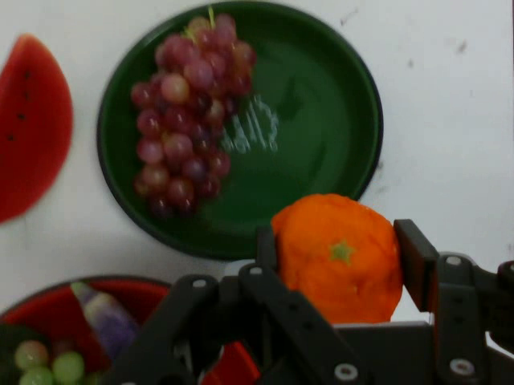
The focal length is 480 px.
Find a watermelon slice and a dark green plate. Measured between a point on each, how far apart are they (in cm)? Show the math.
Watermelon slice: at (32, 128), depth ≈ 36.5 cm
Dark green plate: at (321, 104), depth ≈ 40.7 cm
Offset across the image ≈ 22.3 cm
Depth offset = 40.7 − 36.5 = 4.2 cm
Straight-line distance = √(offset across the image² + depth offset²) = √(22.3² + 4.2²) = 22.7 cm
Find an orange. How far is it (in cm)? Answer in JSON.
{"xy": [338, 257], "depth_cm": 17.0}
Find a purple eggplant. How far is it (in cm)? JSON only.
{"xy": [109, 317], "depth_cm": 32.4}
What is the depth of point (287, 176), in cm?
39.4
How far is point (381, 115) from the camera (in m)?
0.38
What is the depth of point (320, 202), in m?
0.19
